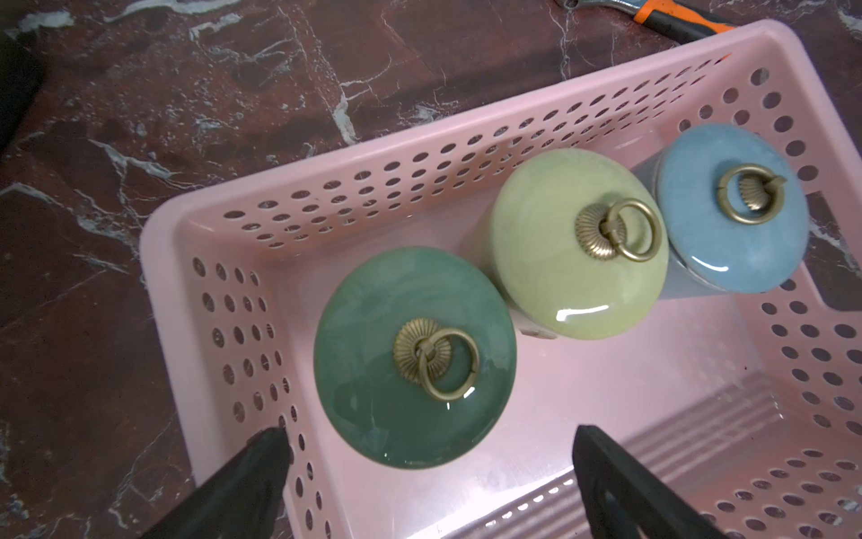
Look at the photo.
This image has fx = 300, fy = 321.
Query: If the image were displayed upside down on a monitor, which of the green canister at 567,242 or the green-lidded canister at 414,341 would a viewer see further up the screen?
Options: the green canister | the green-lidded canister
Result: the green-lidded canister
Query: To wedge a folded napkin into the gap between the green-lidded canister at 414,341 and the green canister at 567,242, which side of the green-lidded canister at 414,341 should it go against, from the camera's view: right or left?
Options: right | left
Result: right
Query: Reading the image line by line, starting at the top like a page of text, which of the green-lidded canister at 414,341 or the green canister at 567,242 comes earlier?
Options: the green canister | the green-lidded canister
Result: the green canister
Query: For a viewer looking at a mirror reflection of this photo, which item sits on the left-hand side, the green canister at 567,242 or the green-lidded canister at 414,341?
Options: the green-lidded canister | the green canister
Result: the green canister
